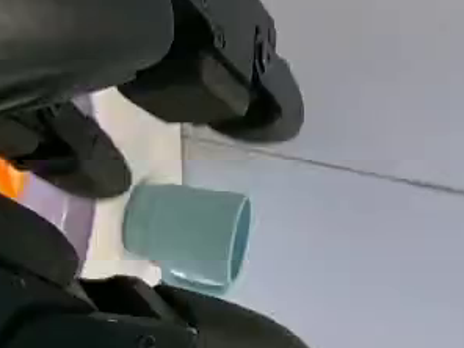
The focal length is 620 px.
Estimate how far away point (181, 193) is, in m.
0.504
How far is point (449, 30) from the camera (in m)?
0.444
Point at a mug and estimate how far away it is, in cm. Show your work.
Location: (190, 234)
Endpoints: (123, 230), (247, 246)
Size in pixels = sqrt((247 - 123)^2 + (246 - 230)^2) = 125 px
Real size ≈ 10.2 cm
Distance = focal length * real size / size in pixels = 620 * 10.2 / 125 = 50.6 cm
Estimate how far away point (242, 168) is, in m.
0.588
